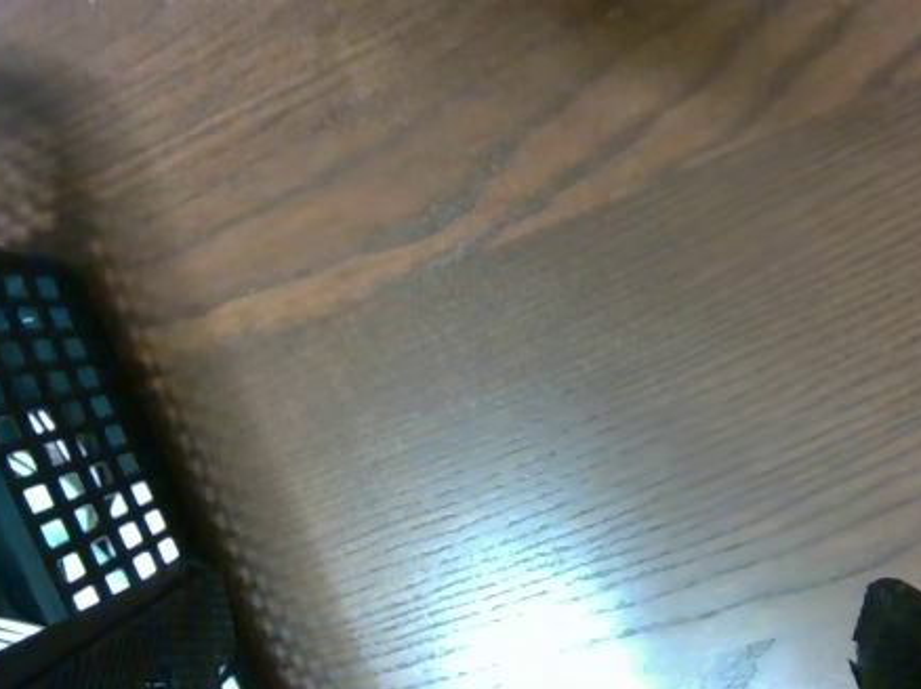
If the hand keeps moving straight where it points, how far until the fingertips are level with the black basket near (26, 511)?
Roughly 96 mm ahead of the tips.

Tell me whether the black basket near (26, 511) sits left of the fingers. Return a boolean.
true

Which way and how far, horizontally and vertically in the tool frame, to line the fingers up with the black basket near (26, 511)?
The gripper should go 155 mm to the left and 52 mm down.

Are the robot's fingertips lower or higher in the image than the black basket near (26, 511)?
The robot's fingertips are lower in the image.

